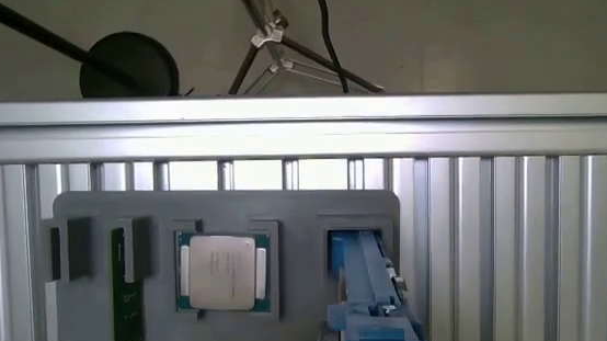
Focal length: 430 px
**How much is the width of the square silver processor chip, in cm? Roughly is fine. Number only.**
4

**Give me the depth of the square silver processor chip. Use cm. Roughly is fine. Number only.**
24

